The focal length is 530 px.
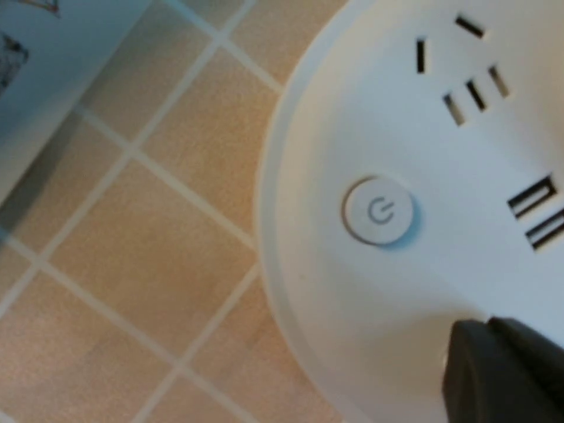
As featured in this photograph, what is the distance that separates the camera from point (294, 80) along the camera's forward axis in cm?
12.3

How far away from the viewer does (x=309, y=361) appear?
0.122 meters

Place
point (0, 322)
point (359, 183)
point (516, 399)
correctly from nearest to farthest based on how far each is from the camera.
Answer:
point (516, 399), point (359, 183), point (0, 322)

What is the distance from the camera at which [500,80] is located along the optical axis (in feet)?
0.403

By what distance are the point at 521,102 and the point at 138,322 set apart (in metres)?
0.111

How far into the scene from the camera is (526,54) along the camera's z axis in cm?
12.3

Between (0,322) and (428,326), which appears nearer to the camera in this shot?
(428,326)

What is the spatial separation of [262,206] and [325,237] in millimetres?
16

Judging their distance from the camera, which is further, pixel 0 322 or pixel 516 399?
pixel 0 322

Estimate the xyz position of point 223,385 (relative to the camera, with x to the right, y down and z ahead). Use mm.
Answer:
(-16, 48, 148)

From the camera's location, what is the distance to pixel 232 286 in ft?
0.484

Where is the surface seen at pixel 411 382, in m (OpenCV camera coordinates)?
(0.030, 0.039, 0.122)

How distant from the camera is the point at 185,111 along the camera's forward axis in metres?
0.146

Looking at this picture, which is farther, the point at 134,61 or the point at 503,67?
the point at 134,61

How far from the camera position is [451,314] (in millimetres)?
122

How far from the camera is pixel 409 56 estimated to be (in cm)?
12.1

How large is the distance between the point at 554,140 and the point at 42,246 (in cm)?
13.1

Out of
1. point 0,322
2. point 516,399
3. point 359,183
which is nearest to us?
point 516,399

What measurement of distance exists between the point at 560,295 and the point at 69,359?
0.125 meters

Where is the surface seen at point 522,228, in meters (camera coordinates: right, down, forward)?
(0.055, 0.004, 0.123)

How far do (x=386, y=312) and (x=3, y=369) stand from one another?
0.334ft

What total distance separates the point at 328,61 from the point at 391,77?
0.048 ft

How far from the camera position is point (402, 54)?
4.76 inches
